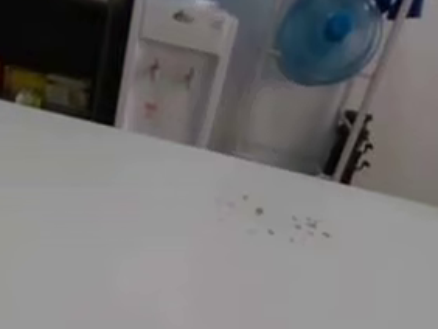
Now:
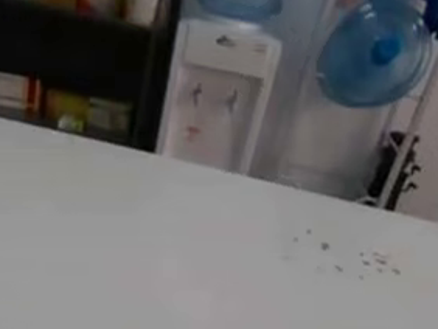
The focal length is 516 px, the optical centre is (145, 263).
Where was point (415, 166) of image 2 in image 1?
[368, 145]
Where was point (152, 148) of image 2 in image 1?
[114, 125]
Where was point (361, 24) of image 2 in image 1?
[315, 1]
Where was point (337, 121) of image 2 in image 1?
[294, 100]
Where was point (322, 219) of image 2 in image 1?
[261, 187]
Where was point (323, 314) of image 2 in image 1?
[252, 272]
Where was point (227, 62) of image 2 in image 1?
[184, 39]
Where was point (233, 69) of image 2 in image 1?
[190, 45]
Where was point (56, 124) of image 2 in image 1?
[14, 101]
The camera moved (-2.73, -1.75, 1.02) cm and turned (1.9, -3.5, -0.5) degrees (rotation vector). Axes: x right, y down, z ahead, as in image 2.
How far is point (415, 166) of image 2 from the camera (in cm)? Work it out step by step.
Same point in image 1: (368, 145)
Lens distortion: small
With the camera's turn undone = (368, 145) rotated by (-1.9, 3.5, 0.5) degrees = (406, 162)
Disparity in x = 406 - 415 = -9 px, too small to triangulate
Depth: about 167.5 cm
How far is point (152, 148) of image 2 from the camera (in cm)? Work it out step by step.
Same point in image 1: (114, 125)
Lens distortion: small
With the camera's turn undone = (114, 125) rotated by (-1.9, 3.5, 0.5) degrees = (147, 143)
Disparity in x = 147 - 152 = -5 px, too small to triangulate
Depth: about 177.6 cm
